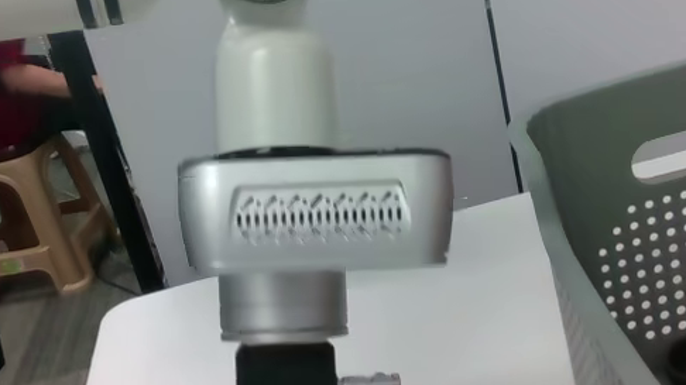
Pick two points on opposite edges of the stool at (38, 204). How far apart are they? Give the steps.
True size ≈ 41.8 cm
Edges: (25, 149), (60, 291)
Size in the image = √((60 − 25)² + (291 − 149)²) = 146 px
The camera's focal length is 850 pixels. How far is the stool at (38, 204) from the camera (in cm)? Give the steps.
Depth = focal length × true size ÷ size in the image = 850 × 41.8 ÷ 146 = 243.4 cm
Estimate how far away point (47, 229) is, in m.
2.380
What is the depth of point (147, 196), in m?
0.856
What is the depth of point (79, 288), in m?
2.419
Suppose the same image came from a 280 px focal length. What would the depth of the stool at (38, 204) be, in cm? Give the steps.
Depth = focal length × true size ÷ size in the image = 280 × 41.8 ÷ 146 = 80.2 cm
